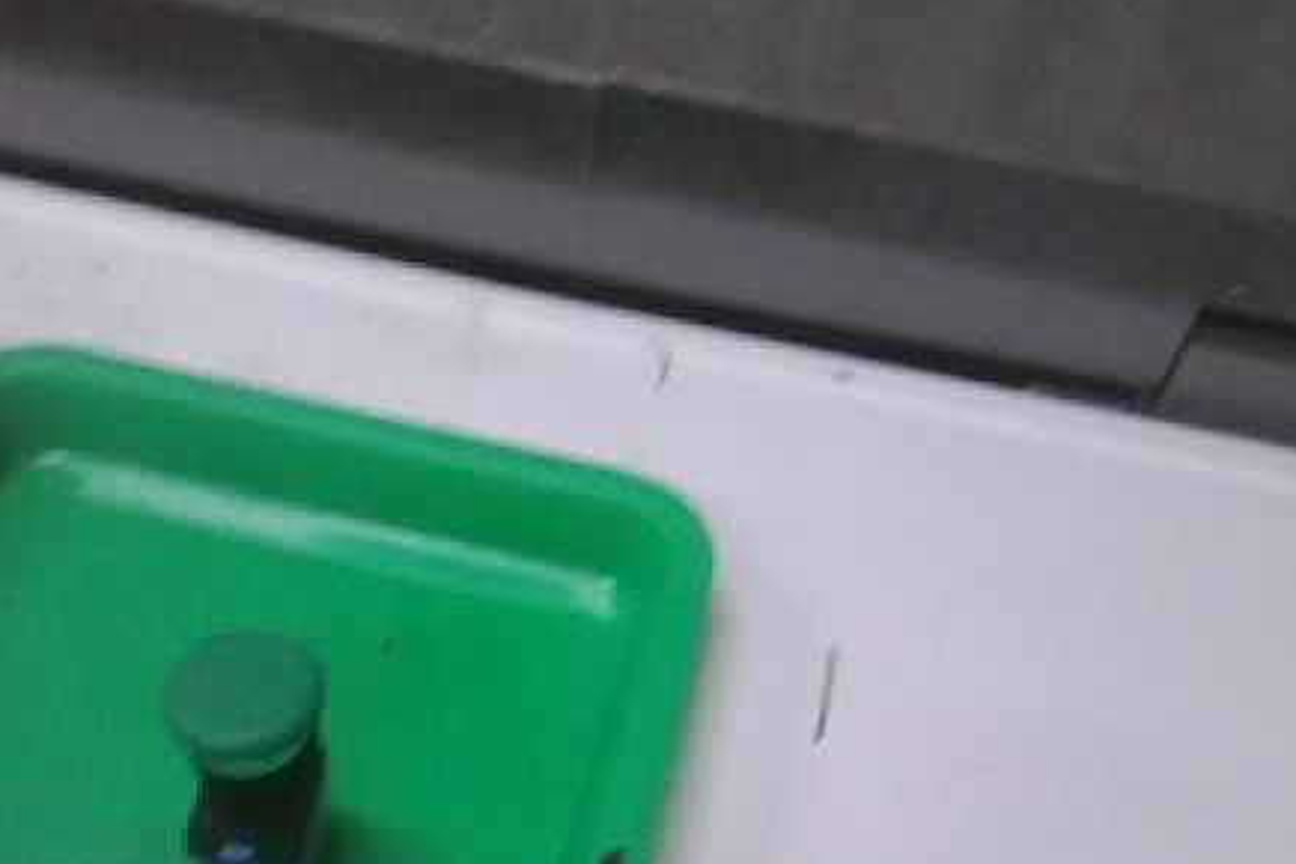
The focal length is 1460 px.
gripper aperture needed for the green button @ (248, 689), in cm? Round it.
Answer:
about 4 cm
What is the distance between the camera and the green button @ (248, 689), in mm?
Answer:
about 344 mm
